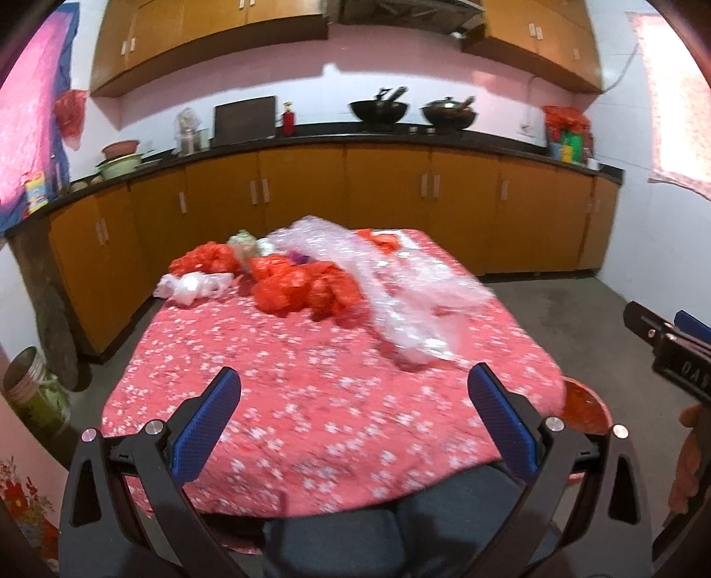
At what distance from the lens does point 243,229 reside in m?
1.169

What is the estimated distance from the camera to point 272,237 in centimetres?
41.0

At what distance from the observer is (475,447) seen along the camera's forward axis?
0.198 metres

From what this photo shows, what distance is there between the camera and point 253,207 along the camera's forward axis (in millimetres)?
1125

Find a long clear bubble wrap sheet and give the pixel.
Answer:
[400, 294]

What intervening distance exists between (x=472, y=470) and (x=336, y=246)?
1.092 ft

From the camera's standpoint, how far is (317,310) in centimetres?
34.3

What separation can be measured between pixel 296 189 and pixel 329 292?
0.913 meters

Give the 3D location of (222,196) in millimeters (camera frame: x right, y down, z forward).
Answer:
(-601, -419, 1085)

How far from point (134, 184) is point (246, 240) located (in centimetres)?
124.0

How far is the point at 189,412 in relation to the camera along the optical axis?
0.246 feet

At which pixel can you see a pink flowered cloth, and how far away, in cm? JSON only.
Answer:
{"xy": [311, 400], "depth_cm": 23.6}

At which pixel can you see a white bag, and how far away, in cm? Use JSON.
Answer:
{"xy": [191, 287], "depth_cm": 36.5}

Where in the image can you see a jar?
(31, 391)

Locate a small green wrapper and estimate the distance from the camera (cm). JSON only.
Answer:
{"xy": [242, 242], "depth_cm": 36.6}

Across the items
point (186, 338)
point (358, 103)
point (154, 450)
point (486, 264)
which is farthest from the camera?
point (486, 264)

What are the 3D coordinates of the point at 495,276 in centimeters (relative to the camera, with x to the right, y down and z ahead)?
(85.0, -7.7, 150.5)

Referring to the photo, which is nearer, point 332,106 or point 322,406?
point 322,406

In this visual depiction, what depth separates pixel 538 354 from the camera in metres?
0.273

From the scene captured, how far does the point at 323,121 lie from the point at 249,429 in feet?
5.514

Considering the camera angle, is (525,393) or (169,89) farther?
(169,89)

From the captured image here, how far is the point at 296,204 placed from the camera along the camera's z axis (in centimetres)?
114.3
